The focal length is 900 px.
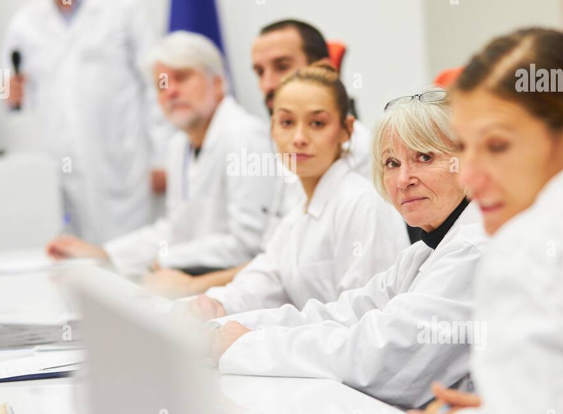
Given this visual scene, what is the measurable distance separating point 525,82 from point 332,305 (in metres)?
0.80

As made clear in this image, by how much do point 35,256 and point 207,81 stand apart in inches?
34.0

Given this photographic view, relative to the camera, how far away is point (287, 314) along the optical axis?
1802mm

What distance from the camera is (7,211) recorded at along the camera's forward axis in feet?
12.5

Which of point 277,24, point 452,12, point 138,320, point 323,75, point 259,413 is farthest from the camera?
point 452,12

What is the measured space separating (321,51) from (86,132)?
2.26m

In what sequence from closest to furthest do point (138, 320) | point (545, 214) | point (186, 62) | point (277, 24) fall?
point (138, 320) < point (545, 214) < point (277, 24) < point (186, 62)

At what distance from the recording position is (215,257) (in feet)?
8.93

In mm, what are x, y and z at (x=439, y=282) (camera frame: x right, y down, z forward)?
(259, 124, 1485)

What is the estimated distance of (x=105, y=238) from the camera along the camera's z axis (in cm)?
441

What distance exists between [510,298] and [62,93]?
12.1 feet

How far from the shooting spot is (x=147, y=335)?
81cm

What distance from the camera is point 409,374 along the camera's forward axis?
4.96 feet

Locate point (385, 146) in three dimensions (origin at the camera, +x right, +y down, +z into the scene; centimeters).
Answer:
(19, -11, 161)

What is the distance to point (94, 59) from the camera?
439cm

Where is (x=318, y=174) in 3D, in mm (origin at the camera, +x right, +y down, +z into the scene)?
(86, -75, 2084)

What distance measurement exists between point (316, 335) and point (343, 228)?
454 millimetres

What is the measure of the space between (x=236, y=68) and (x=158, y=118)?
49cm

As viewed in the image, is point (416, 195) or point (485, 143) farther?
point (416, 195)

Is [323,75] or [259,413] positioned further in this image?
[323,75]

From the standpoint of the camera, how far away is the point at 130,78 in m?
4.47

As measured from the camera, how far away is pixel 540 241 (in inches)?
40.3
